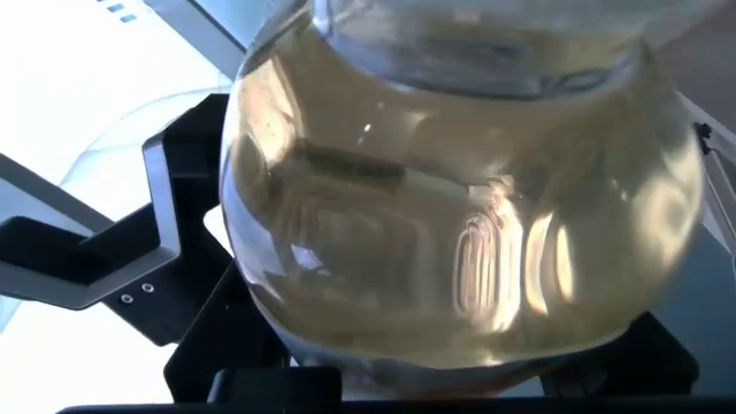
Operator: Given the point at (154, 271) and the point at (194, 152), return the one farther from the camera.
Robot: The point at (154, 271)
Operator: From where this photo was taken, how far away is the point at (122, 292)? Round it.
Robot: 26 centimetres
Operator: Find which of the point at (182, 240) and the point at (202, 144) lies farther from the camera.
Robot: The point at (182, 240)
Operator: Distance from camera to the point at (155, 208): does it exceed 40 centimetres?
Robot: No
Operator: Estimate how far from the lens the point at (147, 291) is. Round it.
Robot: 26 centimetres
Operator: How far from the point at (194, 152) is the point at (122, 292)? Round it.
Robot: 12 centimetres
